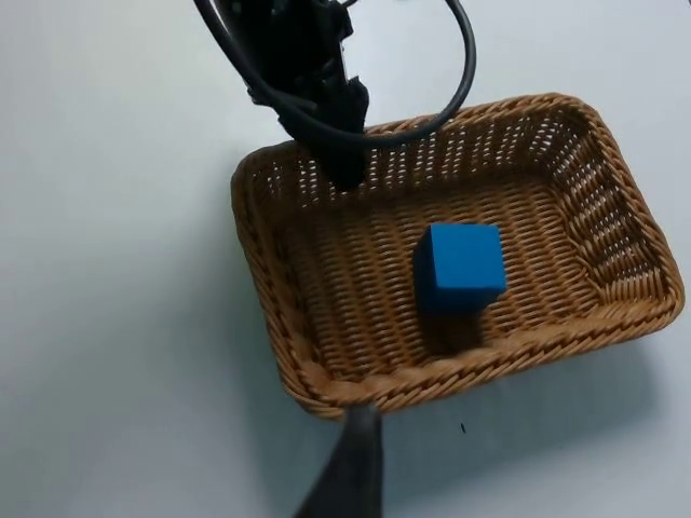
How far from the camera would you say the wicker basket at (324, 356) is?
a) 81 cm
b) 47 cm
Answer:
b
For this image, determine the depth of the surface at (367, 165).
a) 48 cm
b) 82 cm
Answer:
a
From the viewpoint of this shot, is the blue cube at (462, 264) under 100 cm away?
a) Yes
b) No
Answer:
a
which is deeper the surface at (383, 206) or the surface at (131, 486)
a) the surface at (383, 206)
b) the surface at (131, 486)
Answer:
a
